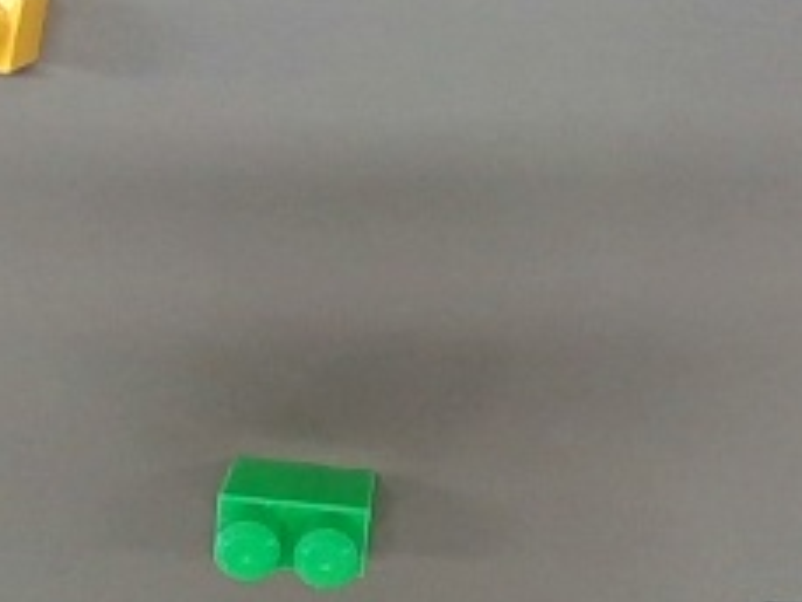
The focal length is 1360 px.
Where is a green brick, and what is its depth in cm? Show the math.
Position in the image: (288, 512)
Edge pixels: (220, 516), (370, 531)
Span in the image = √((370 - 220)² + (531 - 516)²) = 151 px
Physical span ≈ 6.1 cm
Depth = focal length × physical span / span in the image = 1360 × 6.1 / 151 = 54.9 cm
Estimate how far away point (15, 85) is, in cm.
56.1
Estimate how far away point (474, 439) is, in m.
0.593
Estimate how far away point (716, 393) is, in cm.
59.0
